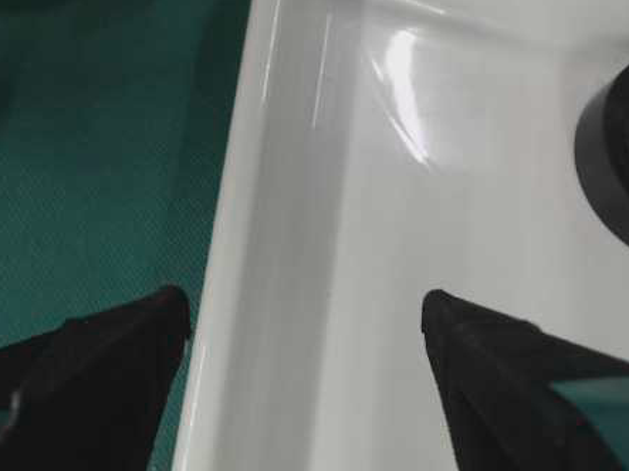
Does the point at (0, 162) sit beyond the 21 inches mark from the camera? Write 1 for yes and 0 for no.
0
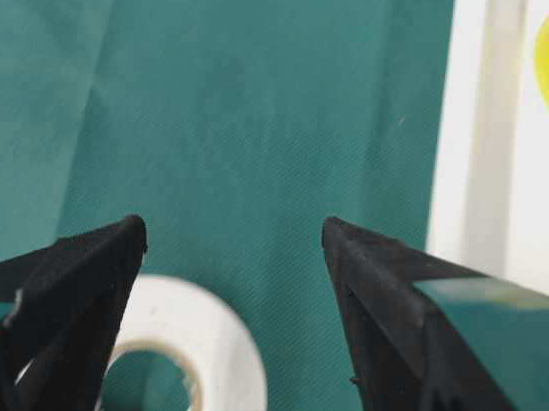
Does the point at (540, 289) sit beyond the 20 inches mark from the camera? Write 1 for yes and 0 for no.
0
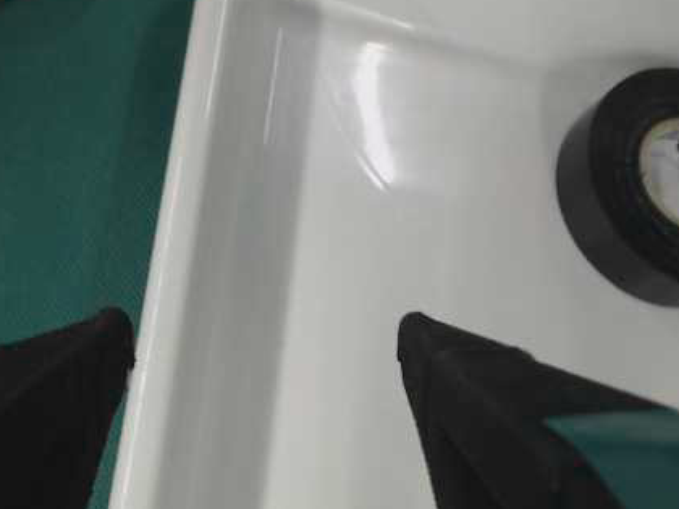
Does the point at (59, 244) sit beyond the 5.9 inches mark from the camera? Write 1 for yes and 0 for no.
1
